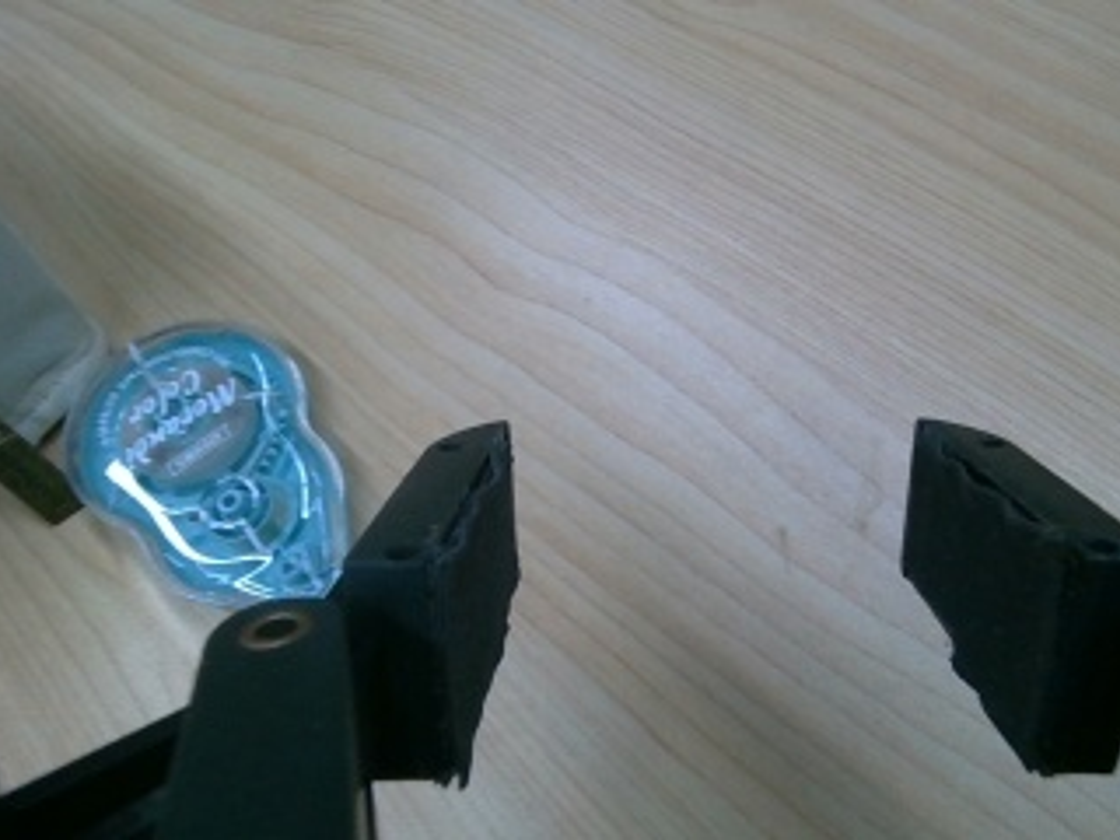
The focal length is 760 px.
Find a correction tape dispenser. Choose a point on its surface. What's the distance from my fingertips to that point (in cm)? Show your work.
Where the fingertips would meet: at (706, 464), depth ~ 11.2 cm
Correction tape dispenser: at (201, 463), depth ~ 16.1 cm
Forward = object depth - fingertip depth = 16.1 - 11.2 = 4.9 cm
Right of the fingertips ~ -10.4 cm
Down from the fingertips ~ 0.3 cm
Straight-line distance = sqrt(forward**2 + right**2 + down**2) = sqrt(4.9**2 + (-10.4)**2 + 0.3**2) = 11.5 cm
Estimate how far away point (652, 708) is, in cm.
14.8
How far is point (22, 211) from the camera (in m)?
0.21
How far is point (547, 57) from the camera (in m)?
0.23
